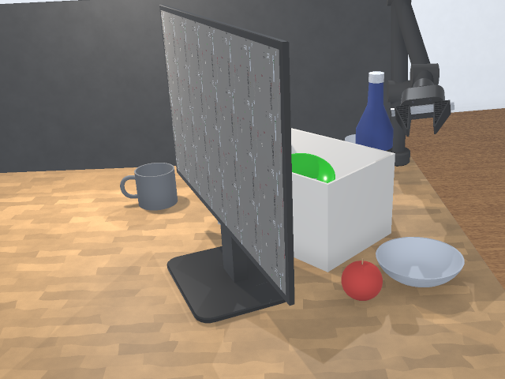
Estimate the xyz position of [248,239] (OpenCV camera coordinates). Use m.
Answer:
(-0.006, 0.074, 0.870)

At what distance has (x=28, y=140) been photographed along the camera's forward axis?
178.7cm

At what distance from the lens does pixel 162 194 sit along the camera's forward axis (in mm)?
1325

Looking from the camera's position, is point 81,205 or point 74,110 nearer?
point 81,205

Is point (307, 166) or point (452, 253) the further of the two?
point (307, 166)

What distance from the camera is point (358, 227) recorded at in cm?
108.9

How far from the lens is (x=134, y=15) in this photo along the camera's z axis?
164.1 centimetres

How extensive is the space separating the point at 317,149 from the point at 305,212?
9.49 inches

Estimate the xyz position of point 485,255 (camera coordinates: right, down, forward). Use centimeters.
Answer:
(102.8, 29.0, 259.2)

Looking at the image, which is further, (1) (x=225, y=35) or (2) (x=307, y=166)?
(2) (x=307, y=166)

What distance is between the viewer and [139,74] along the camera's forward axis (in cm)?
170.5

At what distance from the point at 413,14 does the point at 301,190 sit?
2.147 feet

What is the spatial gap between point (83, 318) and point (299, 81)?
39.51 inches

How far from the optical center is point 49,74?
1708 mm

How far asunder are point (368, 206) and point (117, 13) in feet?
3.14

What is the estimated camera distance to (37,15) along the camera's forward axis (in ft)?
5.39

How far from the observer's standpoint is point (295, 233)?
1.09 meters

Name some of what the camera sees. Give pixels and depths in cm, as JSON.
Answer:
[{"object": "mug", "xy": [153, 186], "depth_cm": 131.3}]
